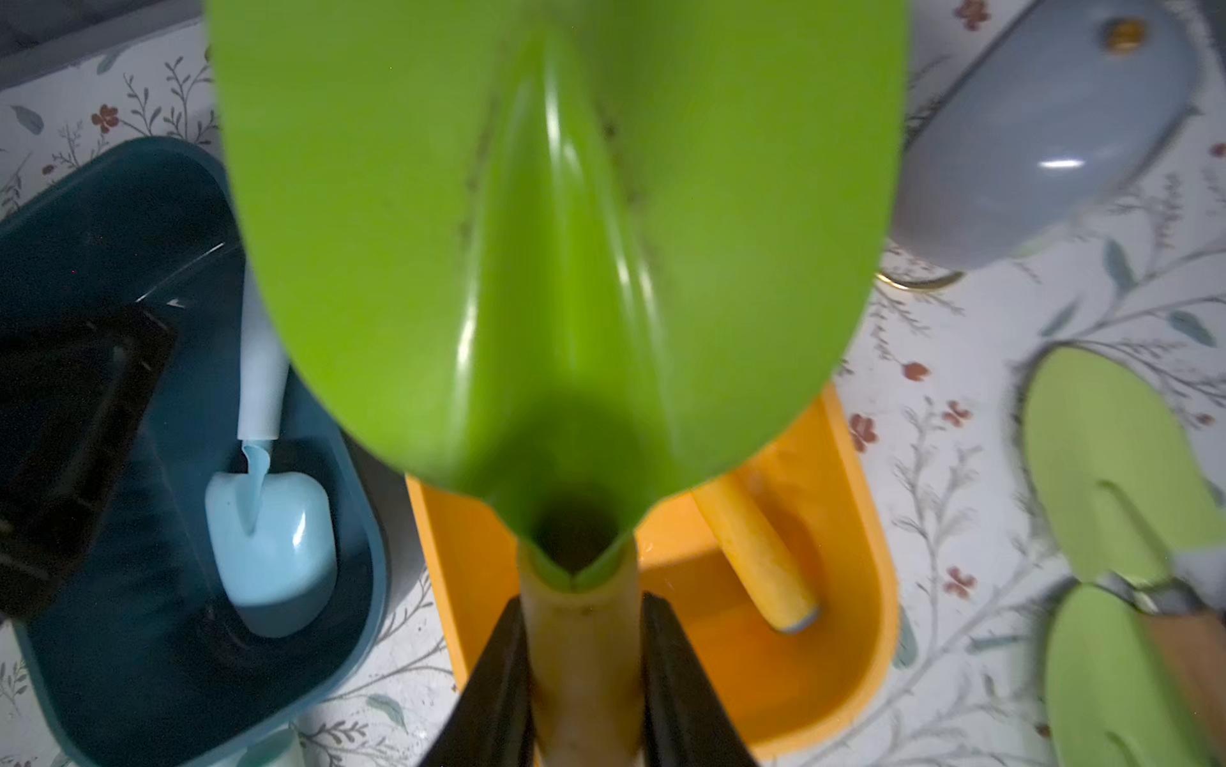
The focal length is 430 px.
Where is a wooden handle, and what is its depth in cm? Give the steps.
Position in the image: (760, 557)
Edges: (733, 568), (782, 539)
Size in the image = sqrt((782 - 733)**2 + (568 - 539)**2) = 57 px
True size ~ 2.4 cm
Depth = focal length * true size / size in the image = 430 * 2.4 / 57 = 18.1 cm
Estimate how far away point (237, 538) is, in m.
0.220
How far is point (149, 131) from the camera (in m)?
0.271
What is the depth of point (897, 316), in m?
0.220
